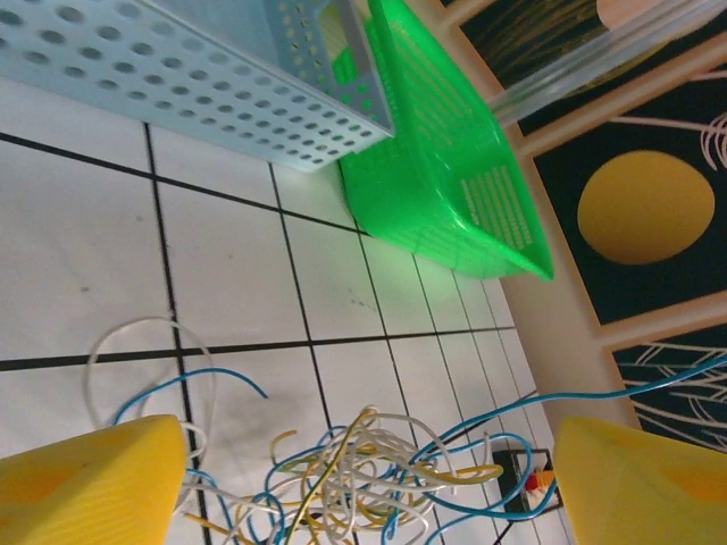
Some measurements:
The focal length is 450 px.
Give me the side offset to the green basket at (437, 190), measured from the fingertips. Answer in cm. right: 5 centimeters
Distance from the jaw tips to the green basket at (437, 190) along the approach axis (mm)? 257 millimeters
